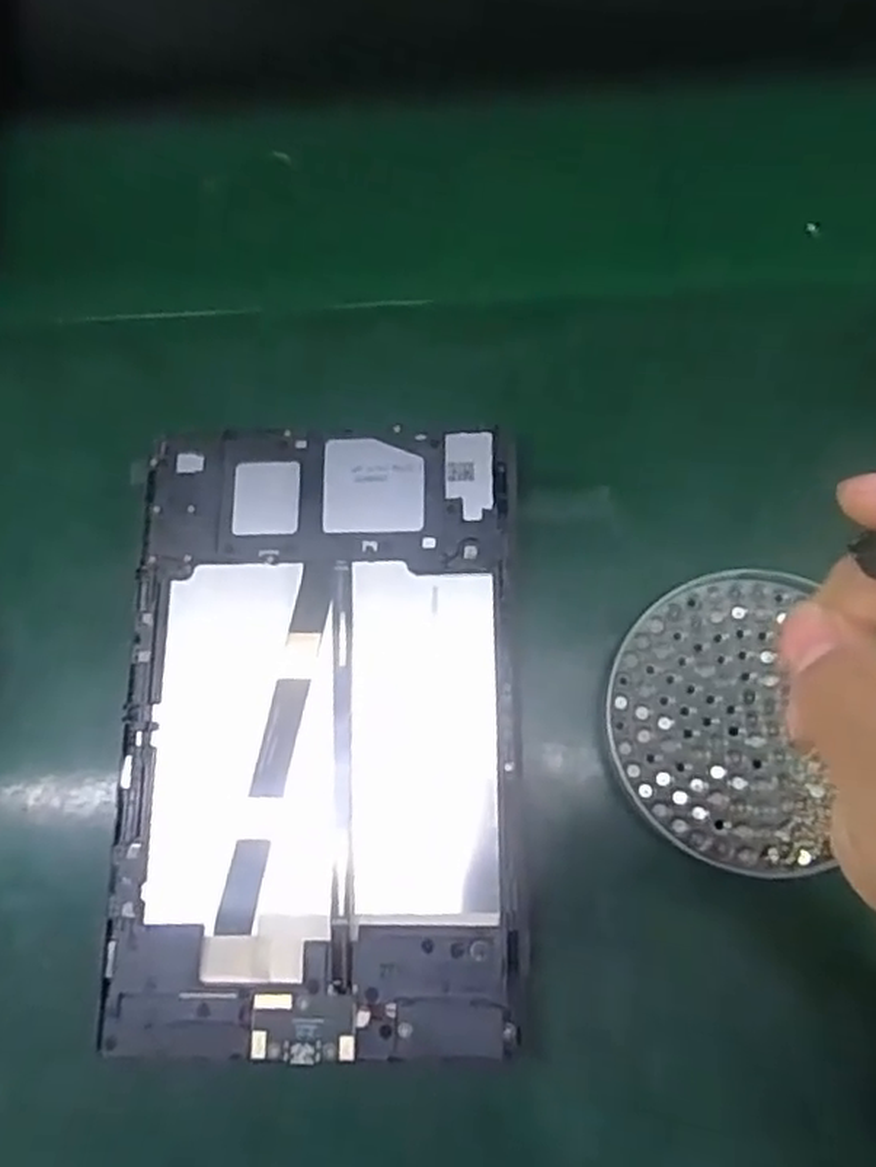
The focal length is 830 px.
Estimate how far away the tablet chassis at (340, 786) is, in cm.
32.4
